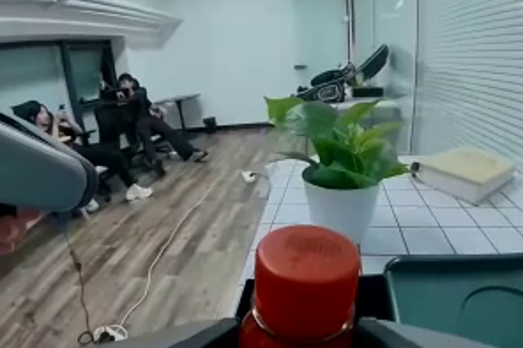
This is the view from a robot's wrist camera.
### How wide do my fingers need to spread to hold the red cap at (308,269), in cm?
Around 3.2 cm across.

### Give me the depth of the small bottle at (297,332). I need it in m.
The depth is 0.083 m.

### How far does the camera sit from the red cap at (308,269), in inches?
About 3.2 in from the camera.

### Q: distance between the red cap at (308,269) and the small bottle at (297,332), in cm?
approx 2.3 cm

